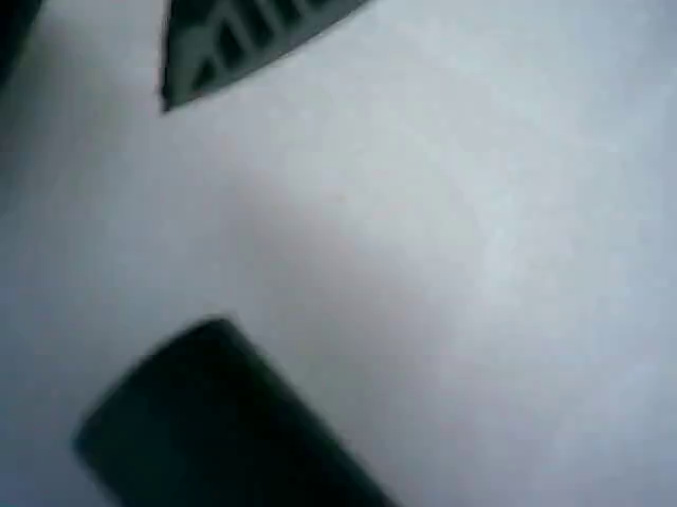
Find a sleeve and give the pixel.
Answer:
(213, 424)

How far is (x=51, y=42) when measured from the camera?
122 millimetres

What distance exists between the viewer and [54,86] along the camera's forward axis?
0.127 metres
